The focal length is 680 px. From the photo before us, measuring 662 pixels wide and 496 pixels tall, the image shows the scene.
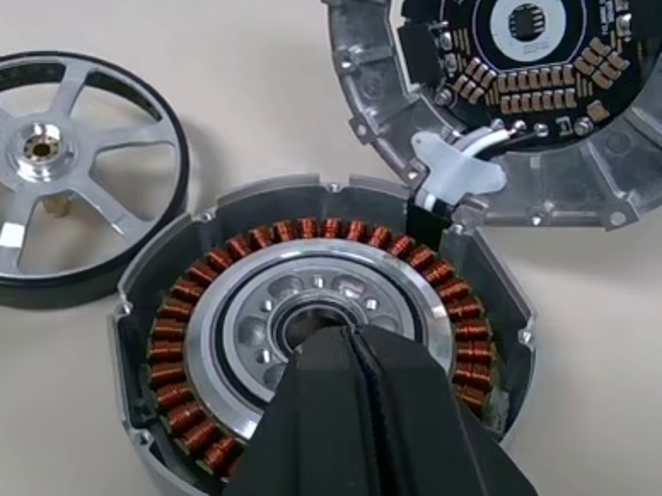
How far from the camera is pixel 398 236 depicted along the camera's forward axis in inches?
6.91

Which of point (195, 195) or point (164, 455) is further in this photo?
point (195, 195)

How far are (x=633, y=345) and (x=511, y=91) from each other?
0.069m

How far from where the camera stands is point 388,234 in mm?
174

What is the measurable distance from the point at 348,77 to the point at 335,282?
1.99 inches

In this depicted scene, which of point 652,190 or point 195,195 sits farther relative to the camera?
point 195,195

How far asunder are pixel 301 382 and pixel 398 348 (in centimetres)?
1.6

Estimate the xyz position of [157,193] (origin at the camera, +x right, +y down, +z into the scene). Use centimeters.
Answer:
(-5.4, -1.7, 20.8)

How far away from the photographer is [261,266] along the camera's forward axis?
0.536 feet

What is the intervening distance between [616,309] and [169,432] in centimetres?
11.5

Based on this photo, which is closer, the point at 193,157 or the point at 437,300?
the point at 437,300

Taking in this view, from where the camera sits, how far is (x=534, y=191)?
15.7cm

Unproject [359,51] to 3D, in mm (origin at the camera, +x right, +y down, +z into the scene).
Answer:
(6, -47, 164)

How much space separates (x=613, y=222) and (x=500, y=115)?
3.4 centimetres

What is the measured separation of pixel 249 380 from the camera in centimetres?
14.2

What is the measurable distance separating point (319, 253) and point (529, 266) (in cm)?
6.0

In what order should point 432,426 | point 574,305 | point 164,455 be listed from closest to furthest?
1. point 432,426
2. point 164,455
3. point 574,305

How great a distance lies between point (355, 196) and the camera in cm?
17.8

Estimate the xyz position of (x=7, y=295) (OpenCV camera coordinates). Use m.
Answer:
(-0.088, 0.013, 0.177)

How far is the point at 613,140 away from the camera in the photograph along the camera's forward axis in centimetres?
14.3

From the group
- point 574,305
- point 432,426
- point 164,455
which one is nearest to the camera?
point 432,426

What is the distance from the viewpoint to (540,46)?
0.147m

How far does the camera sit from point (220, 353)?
5.83 inches
